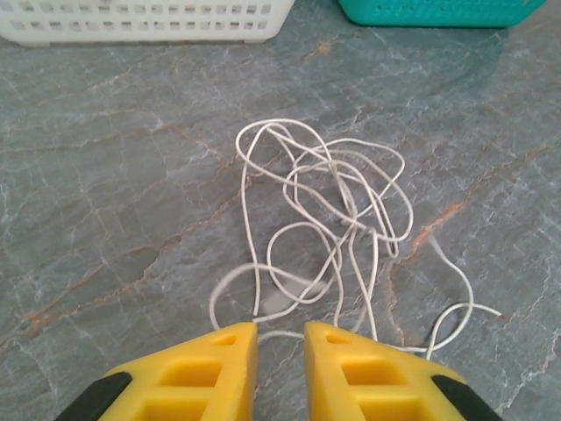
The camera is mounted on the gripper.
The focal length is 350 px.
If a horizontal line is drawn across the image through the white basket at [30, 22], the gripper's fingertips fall below it.
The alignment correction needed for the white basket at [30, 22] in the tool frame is 154 mm to the left and 85 mm up.
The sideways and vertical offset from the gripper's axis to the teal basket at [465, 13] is 170 mm to the right and 99 mm up.
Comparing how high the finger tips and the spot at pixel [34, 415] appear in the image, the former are higher.
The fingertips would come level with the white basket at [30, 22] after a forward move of 167 mm.
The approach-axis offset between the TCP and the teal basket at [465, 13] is 299 mm.
